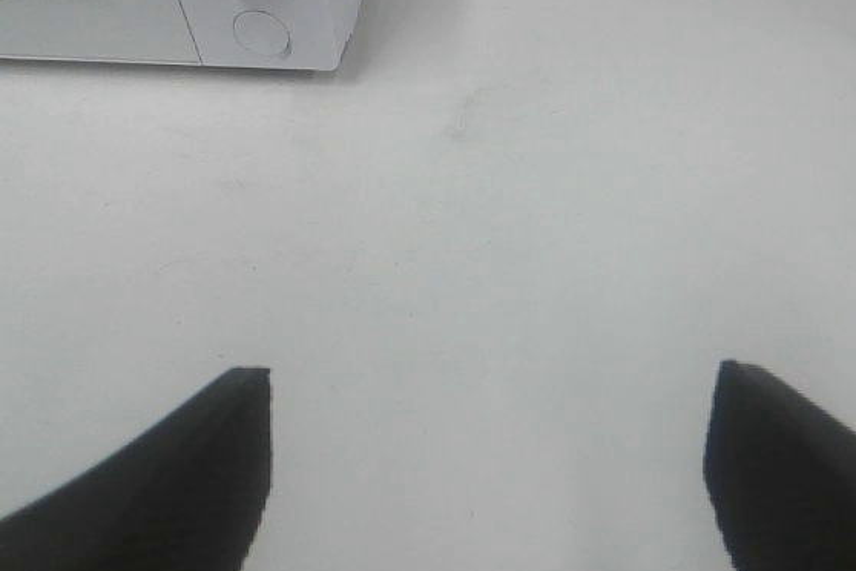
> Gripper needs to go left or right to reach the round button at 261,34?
left
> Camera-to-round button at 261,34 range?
19.2 inches
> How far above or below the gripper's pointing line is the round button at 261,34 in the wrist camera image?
0.3 inches up
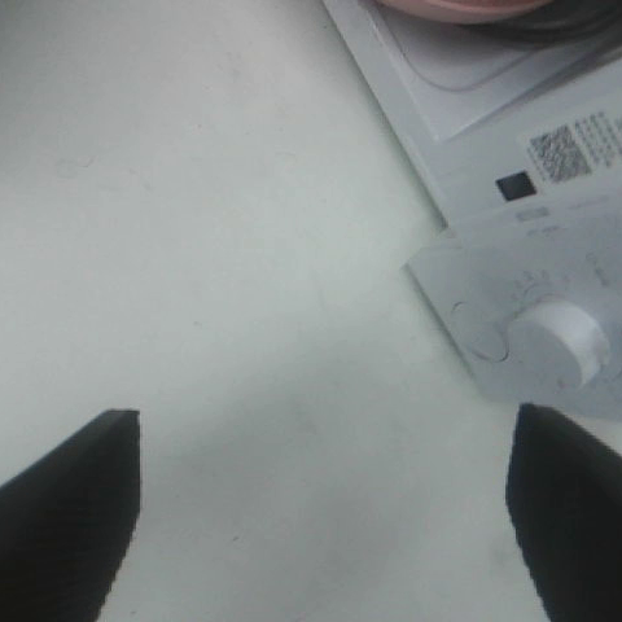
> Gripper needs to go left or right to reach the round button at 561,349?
right
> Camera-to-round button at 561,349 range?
10.0 inches
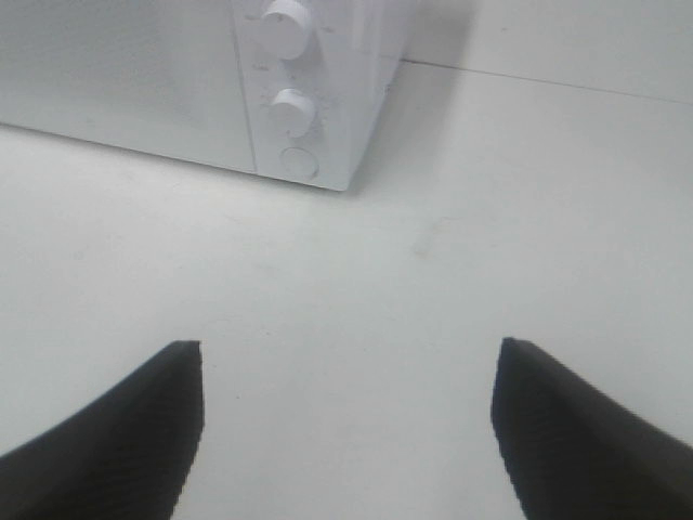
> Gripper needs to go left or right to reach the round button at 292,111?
left
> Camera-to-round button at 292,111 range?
16.7 inches
